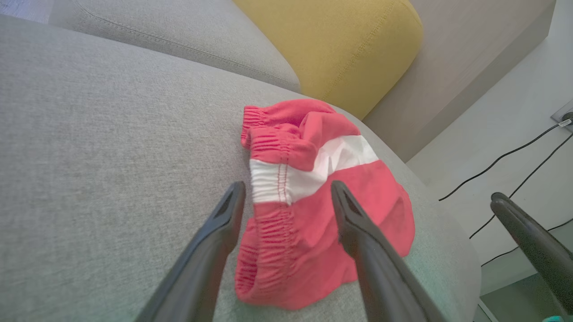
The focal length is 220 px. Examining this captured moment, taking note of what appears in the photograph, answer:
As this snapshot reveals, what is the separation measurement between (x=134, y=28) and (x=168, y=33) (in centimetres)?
5.9

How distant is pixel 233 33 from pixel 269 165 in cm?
60.0

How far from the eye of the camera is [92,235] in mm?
101

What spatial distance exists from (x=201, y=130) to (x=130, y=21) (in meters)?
0.345

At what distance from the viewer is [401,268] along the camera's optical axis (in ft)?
0.204

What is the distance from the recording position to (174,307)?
0.177 ft

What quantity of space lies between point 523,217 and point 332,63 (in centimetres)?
61.6

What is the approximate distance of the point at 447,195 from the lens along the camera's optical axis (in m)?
0.876

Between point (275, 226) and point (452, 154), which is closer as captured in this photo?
point (275, 226)

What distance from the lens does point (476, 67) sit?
2.180 feet

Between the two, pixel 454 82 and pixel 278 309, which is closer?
pixel 278 309

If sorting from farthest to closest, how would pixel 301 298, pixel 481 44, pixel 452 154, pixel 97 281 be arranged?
pixel 452 154 → pixel 481 44 → pixel 301 298 → pixel 97 281

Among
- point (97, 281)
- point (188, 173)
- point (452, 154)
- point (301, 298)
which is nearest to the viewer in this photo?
point (97, 281)

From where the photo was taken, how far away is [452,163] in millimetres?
859

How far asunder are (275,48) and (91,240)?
78.6 cm

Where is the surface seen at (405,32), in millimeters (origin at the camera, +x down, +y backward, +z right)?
(-431, -665, 371)

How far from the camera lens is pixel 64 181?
0.352 ft

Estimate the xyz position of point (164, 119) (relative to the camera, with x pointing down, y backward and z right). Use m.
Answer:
(-0.042, -0.177, -0.099)

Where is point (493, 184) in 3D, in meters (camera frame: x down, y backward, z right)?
(0.052, -0.769, 0.758)

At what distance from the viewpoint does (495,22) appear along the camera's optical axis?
2.054 feet

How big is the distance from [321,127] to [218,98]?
132mm

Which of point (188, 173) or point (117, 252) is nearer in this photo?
point (117, 252)

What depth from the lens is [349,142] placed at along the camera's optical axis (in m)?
0.233
